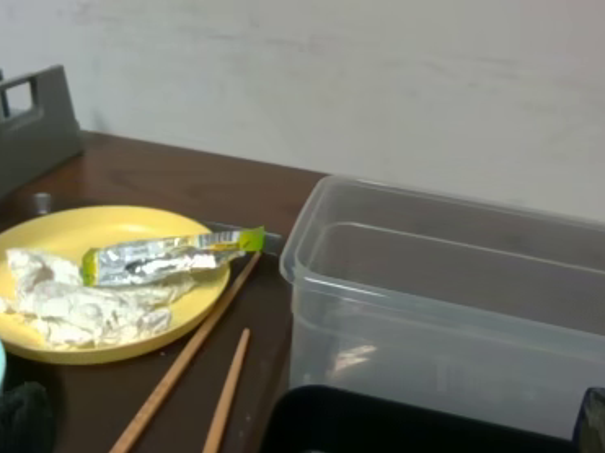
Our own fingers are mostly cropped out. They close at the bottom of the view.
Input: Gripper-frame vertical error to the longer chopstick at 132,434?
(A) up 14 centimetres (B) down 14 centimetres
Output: B
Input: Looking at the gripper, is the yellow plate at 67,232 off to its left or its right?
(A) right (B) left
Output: B
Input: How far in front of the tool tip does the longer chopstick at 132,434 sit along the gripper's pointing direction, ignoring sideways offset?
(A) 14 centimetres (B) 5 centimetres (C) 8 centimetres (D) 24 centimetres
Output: A
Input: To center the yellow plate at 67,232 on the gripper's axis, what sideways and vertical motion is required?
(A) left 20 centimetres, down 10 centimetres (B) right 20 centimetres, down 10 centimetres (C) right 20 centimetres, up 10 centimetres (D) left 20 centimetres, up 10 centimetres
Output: A
